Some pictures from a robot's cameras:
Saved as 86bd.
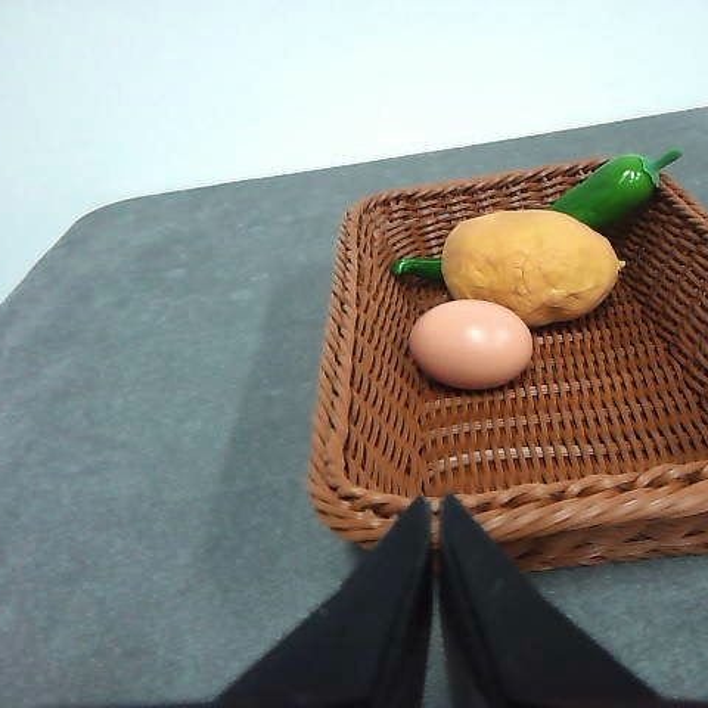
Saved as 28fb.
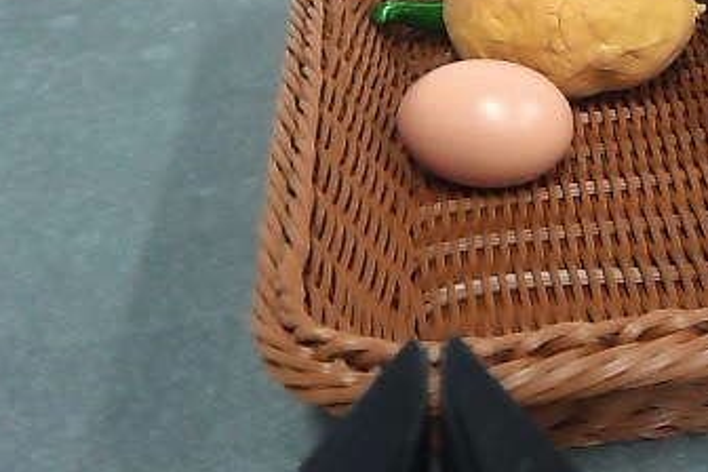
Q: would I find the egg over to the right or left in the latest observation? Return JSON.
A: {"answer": "right"}
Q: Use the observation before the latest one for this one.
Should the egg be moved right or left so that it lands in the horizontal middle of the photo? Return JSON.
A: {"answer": "left"}
